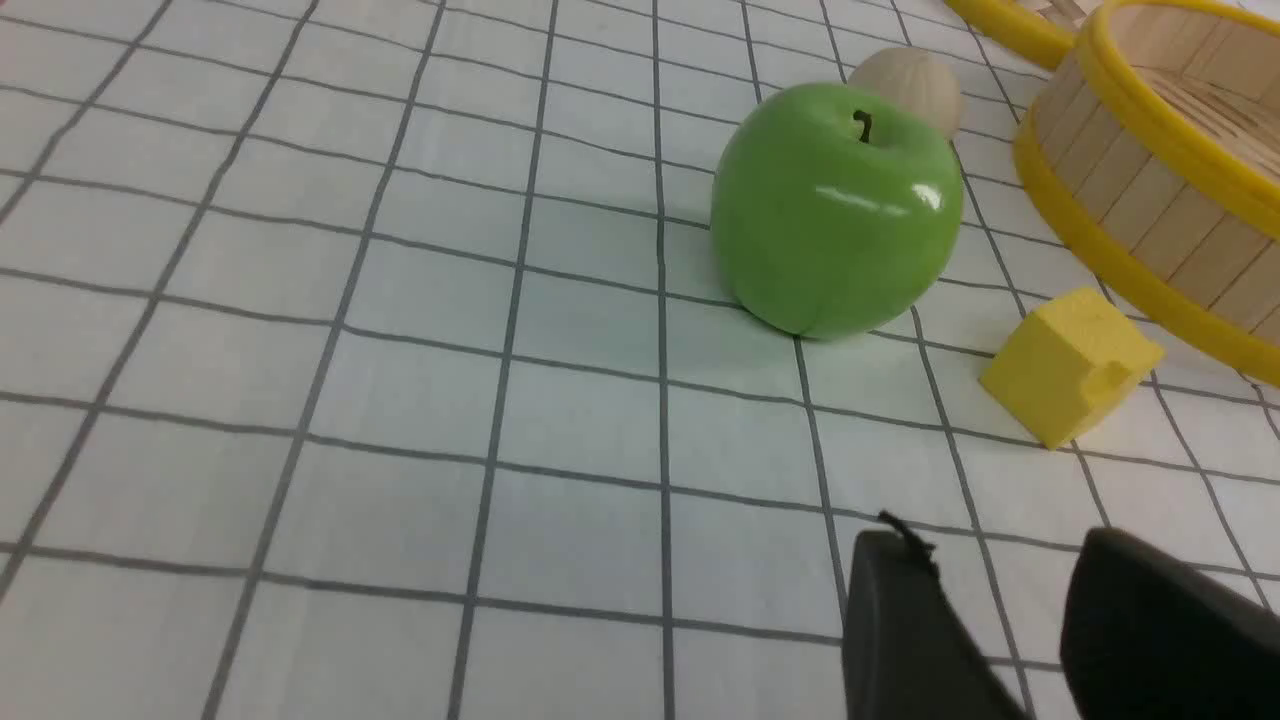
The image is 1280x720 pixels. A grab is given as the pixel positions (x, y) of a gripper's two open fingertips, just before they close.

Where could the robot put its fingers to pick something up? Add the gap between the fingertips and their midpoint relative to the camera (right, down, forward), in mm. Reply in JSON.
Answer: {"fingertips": [[981, 309], [1152, 459]], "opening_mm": 76, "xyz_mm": [146, 3, 317]}

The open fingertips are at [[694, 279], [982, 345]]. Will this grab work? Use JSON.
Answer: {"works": false, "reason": "misses"}

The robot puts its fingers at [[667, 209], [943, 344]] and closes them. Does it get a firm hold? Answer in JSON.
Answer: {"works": false, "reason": "slips"}

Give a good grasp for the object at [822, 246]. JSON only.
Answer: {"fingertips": [[705, 153], [961, 274]]}

